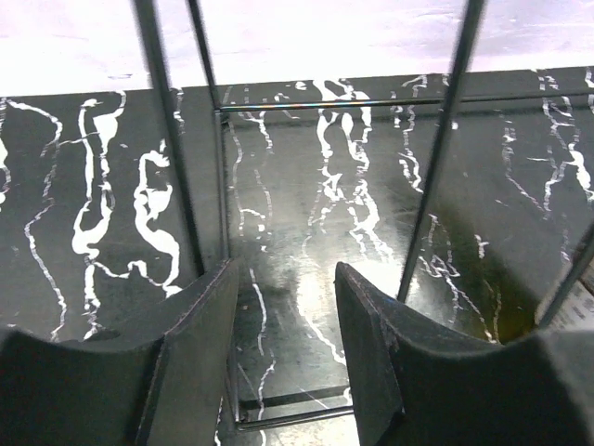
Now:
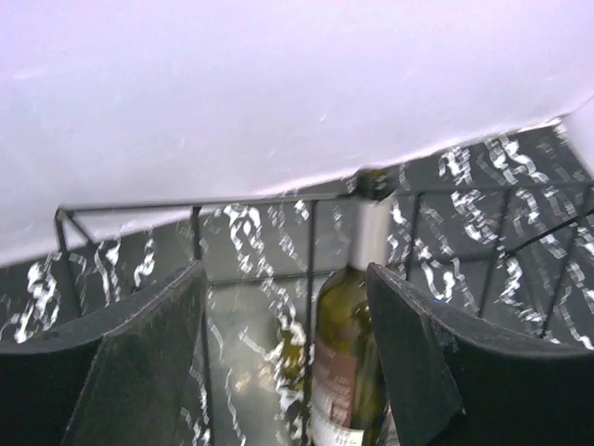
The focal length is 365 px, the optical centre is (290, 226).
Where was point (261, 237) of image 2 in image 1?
[369, 145]
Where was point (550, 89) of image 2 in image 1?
out of view
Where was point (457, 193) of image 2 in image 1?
out of view
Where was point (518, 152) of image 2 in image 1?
out of view
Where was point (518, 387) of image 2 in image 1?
on the gripper
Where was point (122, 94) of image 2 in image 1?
out of view
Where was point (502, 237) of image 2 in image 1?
out of view
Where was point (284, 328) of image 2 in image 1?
hidden
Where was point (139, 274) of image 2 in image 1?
[148, 165]
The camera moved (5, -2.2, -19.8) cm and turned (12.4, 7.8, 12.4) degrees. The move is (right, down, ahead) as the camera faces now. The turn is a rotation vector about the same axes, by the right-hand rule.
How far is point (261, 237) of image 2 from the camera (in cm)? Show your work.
Same point in image 1: (369, 145)
Lens distortion: small
Without the rotation = (369, 145) rotated by (-12.4, -7.8, -12.4) degrees = (307, 216)
Shift in x = 307 − 261 = 46 px
Pixels from centre = 307 − 290 = 17 px
Depth = (focal length × move right − pixels from centre × move ahead) ÷ shift = (365 × 5 − 17 × (-19.8)) ÷ 46 = (1825 − (-336.6)) ÷ 46 = 2161.6 ÷ 46 = 47.0 cm
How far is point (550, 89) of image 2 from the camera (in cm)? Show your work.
Same point in image 1: out of view, so can't triangulate
Depth by eye ≈ 55.1 cm
